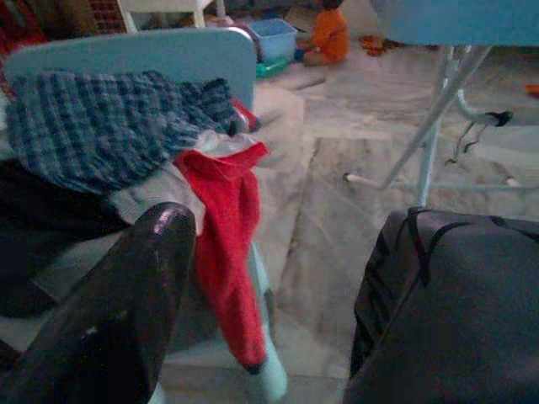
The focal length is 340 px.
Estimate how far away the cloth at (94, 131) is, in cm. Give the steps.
Real size: about 17.3 cm
Opposite edges: (8, 131), (198, 133)
Size in pixels = sqrt((198 - 8)^2 + (133 - 131)^2) = 190 px
Depth = focal length * real size / size in pixels = 340 * 17.3 / 190 = 31.0 cm
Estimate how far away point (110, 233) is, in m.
0.281
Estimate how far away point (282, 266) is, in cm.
97.1
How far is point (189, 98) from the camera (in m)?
0.395
